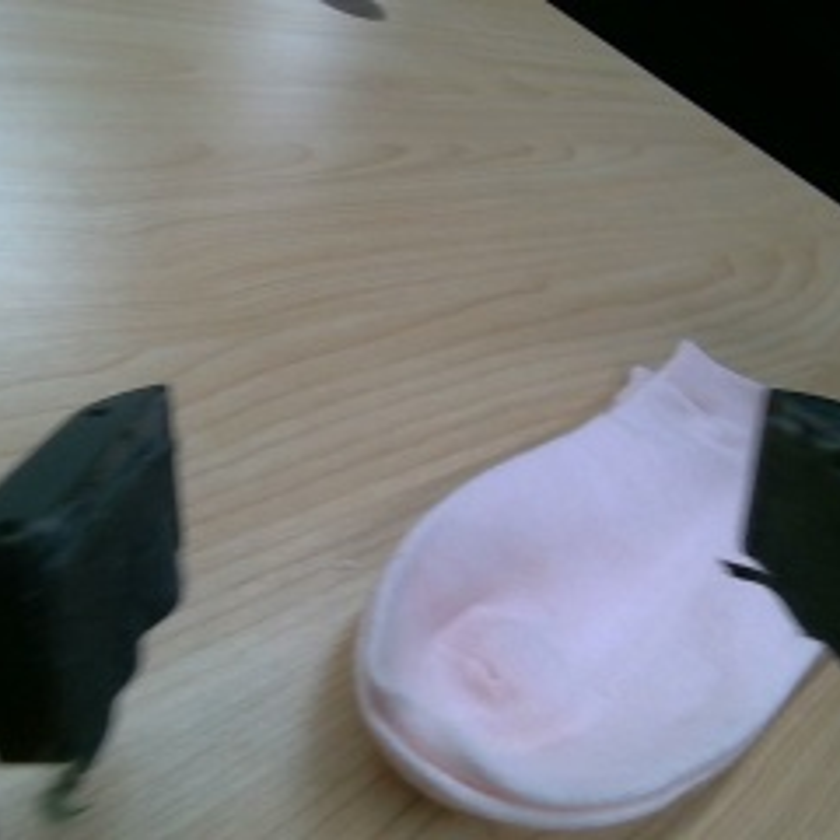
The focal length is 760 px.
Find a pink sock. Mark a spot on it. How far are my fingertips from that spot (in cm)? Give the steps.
Where the fingertips would meet: pixel (457, 463), depth ≈ 11.2 cm
Pink sock: pixel (582, 670), depth ≈ 15.2 cm
Ahead = object depth - fingertip depth = 15.2 - 11.2 = 4.0 cm
Right of the fingertips ≈ 2.9 cm
Down from the fingertips ≈ 4.4 cm
Distance = sqrt(ahead^2 + right^2 + down^2) = sqrt(4.0^2 + 2.9^2 + 4.4^2) = 6.6 cm
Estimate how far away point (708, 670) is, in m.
0.16
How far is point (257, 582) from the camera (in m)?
0.15
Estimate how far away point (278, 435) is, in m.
0.18
